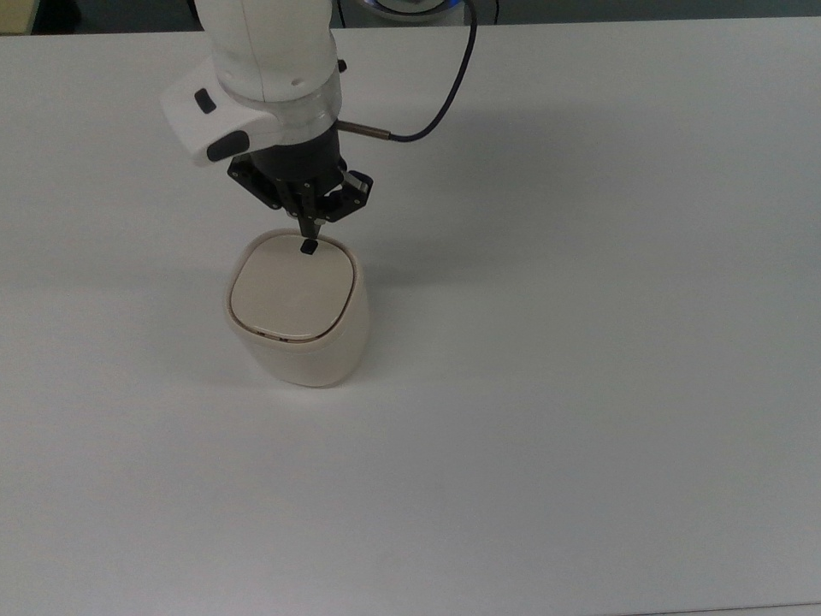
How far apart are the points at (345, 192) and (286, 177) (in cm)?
6.8
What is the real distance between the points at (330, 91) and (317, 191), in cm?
13.3
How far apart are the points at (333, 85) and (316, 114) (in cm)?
2.4
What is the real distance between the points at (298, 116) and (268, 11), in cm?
9.6
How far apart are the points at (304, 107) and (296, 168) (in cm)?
7.5
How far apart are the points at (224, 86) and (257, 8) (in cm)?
9.3
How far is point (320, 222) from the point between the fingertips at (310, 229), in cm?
2.9
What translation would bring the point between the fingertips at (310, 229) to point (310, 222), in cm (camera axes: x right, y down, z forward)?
0.6, -0.3, -3.2
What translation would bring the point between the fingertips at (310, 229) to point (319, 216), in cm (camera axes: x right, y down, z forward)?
1.6, -0.8, -3.6
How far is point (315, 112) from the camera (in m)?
0.553
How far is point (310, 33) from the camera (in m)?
0.492
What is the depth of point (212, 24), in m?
0.479
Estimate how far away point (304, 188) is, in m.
0.656
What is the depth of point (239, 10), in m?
0.459
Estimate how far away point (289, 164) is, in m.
0.601
